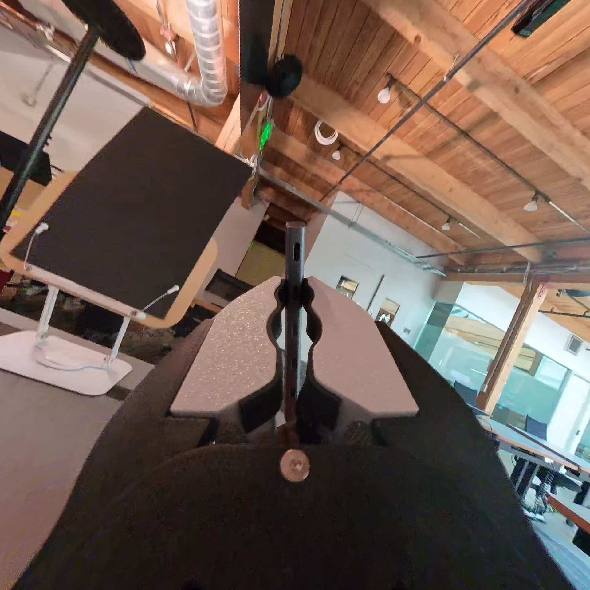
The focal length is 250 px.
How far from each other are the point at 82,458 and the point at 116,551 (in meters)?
0.430

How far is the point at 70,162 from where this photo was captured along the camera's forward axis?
3969 mm

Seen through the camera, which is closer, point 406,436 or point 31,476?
point 406,436

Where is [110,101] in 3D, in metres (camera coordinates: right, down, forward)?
(-3.024, -3.169, 4.049)

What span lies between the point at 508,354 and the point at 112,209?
4.908 m

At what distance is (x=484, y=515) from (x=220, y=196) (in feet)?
2.132

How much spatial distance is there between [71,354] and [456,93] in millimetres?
3384

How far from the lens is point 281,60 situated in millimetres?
2374

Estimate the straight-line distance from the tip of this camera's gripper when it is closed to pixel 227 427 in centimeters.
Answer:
9.5

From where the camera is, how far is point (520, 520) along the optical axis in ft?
0.152

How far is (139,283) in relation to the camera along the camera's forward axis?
19.67 inches

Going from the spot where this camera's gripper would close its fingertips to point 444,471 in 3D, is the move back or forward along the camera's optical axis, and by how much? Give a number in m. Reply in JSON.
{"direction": "back", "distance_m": 0.092}

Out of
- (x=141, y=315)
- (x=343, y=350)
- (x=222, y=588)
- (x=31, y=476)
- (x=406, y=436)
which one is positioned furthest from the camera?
(x=141, y=315)

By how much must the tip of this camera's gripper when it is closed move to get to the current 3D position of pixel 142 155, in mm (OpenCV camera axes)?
(-343, -306, 413)

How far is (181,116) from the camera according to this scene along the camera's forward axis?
169.34 inches

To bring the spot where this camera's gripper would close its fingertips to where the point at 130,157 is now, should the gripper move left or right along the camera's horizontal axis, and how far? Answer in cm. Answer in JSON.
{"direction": "left", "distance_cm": 36.4}

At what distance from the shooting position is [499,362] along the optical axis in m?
3.760

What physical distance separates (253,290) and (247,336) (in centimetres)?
3.0

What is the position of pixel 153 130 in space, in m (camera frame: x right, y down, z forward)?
(-0.332, -0.386, 0.580)

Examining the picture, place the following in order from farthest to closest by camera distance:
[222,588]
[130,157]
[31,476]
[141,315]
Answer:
[130,157] > [141,315] > [31,476] > [222,588]

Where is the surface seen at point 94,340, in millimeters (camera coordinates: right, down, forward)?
(-1530, 345, 1886)

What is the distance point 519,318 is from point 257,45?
473.3 centimetres

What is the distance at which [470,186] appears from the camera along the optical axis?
3350 millimetres

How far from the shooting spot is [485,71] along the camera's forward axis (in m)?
1.926

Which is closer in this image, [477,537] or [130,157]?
[477,537]

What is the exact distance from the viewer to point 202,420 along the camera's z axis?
6.2cm

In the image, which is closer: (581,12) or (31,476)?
(31,476)
